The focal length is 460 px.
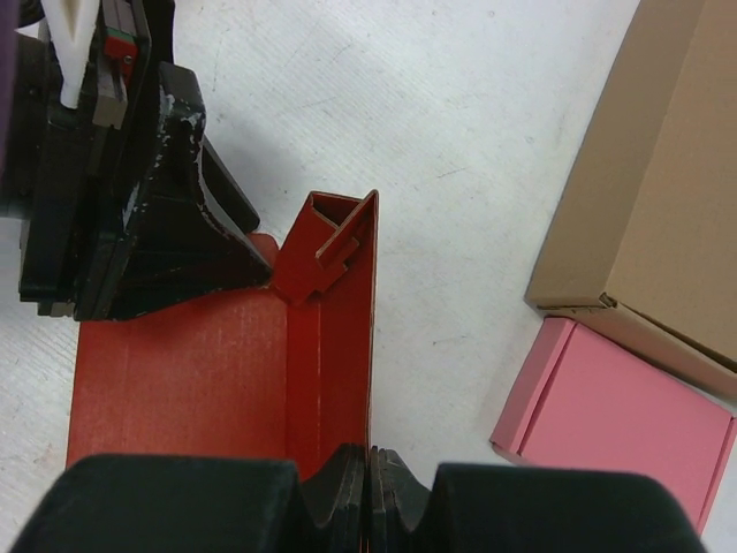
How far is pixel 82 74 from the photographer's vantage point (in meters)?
0.100

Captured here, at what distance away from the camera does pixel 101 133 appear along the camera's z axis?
112 millimetres

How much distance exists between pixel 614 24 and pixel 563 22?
1.42 inches

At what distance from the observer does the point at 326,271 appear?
0.173m

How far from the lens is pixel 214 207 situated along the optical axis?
16.2cm

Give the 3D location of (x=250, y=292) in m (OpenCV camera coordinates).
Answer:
(-0.056, 0.008, 0.218)

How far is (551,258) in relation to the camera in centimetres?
25.1

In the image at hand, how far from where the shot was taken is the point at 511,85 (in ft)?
0.889

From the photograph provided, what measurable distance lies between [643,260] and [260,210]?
0.610 ft

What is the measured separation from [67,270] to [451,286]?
0.181 m

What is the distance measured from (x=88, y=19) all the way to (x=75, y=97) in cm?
1.7

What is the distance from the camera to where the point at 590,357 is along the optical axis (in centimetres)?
23.5

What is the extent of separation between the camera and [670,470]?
0.783 feet

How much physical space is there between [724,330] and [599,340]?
5.3 centimetres

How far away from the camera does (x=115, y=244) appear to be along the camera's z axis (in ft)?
0.457

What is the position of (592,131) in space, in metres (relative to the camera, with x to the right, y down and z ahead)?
(0.134, -0.085, 0.267)

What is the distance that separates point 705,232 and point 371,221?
0.562 ft

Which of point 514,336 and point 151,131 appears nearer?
point 151,131

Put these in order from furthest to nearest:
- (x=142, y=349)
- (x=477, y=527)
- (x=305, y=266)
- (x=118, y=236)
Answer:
1. (x=142, y=349)
2. (x=305, y=266)
3. (x=118, y=236)
4. (x=477, y=527)

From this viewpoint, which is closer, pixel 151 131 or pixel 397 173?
pixel 151 131

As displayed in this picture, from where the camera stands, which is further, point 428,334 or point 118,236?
point 428,334

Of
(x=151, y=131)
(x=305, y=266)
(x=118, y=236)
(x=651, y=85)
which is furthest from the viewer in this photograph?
(x=651, y=85)

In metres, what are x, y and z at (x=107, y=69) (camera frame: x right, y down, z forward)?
(-0.061, -0.048, 0.106)
